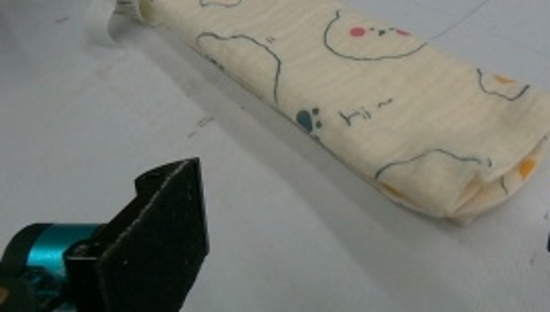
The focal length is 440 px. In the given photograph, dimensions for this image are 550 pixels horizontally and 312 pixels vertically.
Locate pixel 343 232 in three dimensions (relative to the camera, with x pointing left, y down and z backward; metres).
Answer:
(-0.027, 0.030, -0.170)

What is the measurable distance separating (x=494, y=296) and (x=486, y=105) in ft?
0.24

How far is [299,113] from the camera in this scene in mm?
183

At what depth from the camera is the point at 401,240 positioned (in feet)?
0.53

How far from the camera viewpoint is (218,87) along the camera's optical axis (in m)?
0.25

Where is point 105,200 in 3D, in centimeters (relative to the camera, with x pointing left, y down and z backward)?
(7.9, 2.1, -21.8)

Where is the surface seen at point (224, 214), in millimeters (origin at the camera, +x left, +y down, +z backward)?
(21, 25, -192)

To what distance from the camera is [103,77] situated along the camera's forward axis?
0.29m

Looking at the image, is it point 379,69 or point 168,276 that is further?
point 379,69

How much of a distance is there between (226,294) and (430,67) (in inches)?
4.92

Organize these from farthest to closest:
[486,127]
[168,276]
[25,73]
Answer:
[25,73]
[486,127]
[168,276]

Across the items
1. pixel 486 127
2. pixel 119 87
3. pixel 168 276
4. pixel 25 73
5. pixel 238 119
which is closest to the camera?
pixel 168 276

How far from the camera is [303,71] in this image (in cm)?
19.4

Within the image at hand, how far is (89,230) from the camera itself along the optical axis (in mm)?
80

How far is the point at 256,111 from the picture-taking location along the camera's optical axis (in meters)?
0.23

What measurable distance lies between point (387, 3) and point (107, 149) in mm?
177

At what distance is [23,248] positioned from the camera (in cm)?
7.8

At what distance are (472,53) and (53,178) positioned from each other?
22.2cm

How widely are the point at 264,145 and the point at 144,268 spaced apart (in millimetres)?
136

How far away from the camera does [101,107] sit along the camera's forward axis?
0.27 metres

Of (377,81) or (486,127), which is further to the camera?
(377,81)

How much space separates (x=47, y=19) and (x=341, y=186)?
0.946 ft

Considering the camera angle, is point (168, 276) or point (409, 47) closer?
point (168, 276)
